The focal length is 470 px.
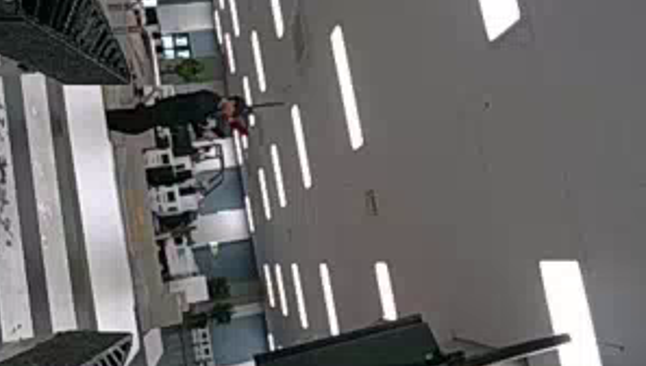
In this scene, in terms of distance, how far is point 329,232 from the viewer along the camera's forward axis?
21.088 feet

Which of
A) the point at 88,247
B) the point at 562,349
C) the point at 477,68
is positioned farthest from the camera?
the point at 477,68

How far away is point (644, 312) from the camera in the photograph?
6.251 feet

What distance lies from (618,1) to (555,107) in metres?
0.512

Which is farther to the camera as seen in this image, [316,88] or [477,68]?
[316,88]

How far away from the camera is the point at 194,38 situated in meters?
12.849

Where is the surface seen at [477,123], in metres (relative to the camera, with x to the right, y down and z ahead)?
(0.902, -0.349, 2.843)

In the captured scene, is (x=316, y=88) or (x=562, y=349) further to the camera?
(x=316, y=88)

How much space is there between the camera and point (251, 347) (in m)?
13.618

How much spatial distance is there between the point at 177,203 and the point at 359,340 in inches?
326.87

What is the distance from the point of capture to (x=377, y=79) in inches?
165.87

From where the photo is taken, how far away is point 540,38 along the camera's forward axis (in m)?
2.269

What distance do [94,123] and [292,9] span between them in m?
5.533

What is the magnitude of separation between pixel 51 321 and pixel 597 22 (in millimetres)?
3353

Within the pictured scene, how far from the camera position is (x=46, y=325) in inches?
111.23

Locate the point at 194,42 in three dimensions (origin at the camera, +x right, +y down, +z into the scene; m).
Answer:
(-3.509, -3.814, 12.850)

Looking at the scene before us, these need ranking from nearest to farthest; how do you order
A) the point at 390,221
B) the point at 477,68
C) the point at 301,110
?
the point at 477,68 < the point at 390,221 < the point at 301,110

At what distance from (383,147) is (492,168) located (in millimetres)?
1585

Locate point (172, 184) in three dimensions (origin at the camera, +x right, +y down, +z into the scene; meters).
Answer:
(-3.071, 0.025, 9.500)

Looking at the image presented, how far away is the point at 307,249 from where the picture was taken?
7.856 metres

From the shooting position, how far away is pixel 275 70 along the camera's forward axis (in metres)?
8.294

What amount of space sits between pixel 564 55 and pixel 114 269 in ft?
6.652
